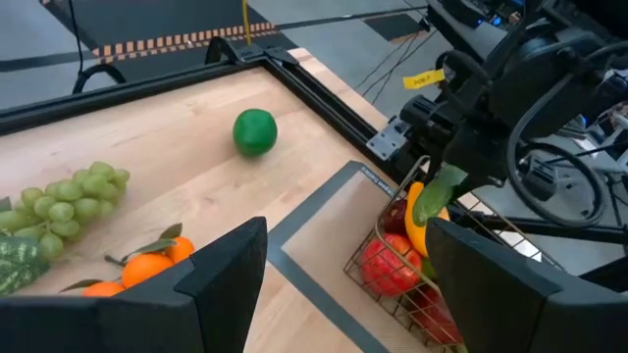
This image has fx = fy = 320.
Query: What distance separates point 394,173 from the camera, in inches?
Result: 24.6
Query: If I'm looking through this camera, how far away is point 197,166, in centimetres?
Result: 44.7
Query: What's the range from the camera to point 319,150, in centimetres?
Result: 58.5
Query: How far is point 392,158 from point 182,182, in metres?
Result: 0.393
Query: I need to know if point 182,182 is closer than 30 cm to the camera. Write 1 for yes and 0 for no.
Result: 0
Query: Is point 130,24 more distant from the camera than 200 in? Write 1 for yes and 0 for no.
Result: 0
